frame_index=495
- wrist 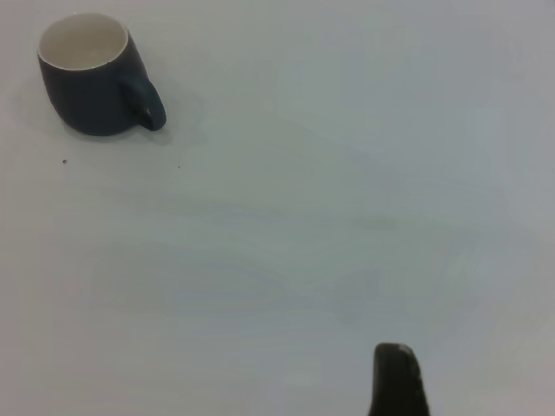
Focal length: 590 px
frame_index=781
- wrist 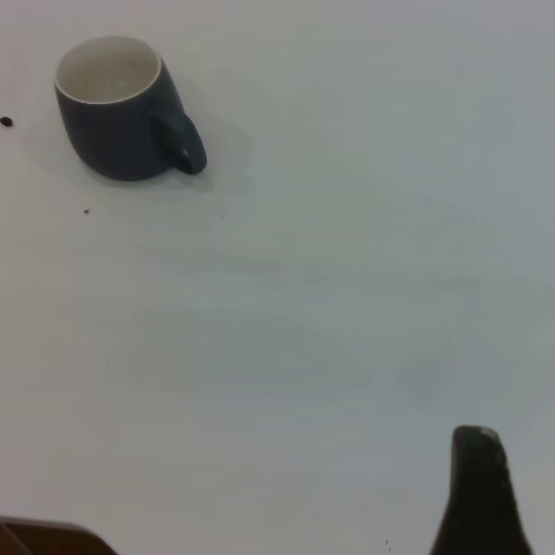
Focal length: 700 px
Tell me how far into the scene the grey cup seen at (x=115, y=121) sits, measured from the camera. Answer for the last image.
~53.3 centimeters
